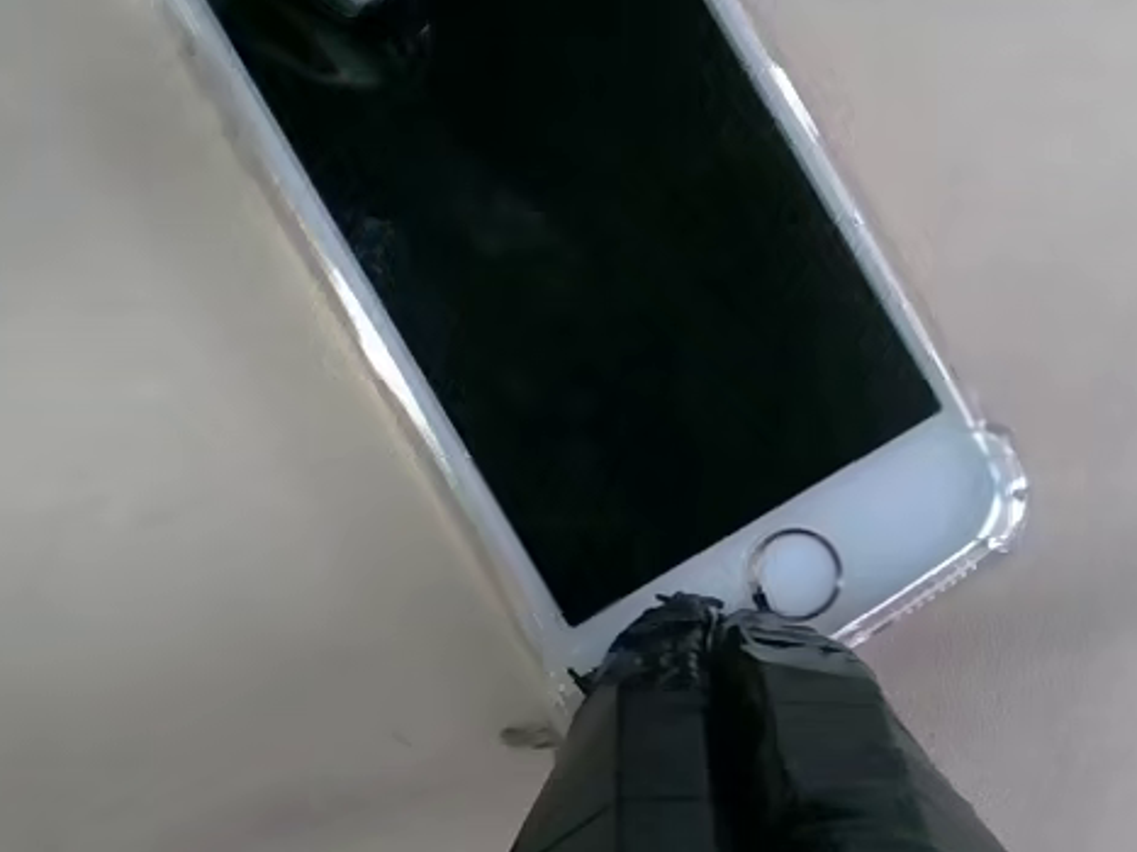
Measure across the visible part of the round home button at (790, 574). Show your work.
Actual span ≈ 1.1 cm
Endpoints: (748, 574), (841, 574)
Span in the image = 841 - 748 = 93 px
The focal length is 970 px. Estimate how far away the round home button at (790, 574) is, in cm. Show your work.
Distance from the camera = focal length × actual span / span in the image = 970 × 1.1 / 93 = 11.5 cm
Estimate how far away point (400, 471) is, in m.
0.11
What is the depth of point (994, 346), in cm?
11.6
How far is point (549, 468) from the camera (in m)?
0.10
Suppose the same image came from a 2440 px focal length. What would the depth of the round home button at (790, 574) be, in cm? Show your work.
Distance from the camera = focal length × actual span / span in the image = 2440 × 1.1 / 93 = 28.9 cm
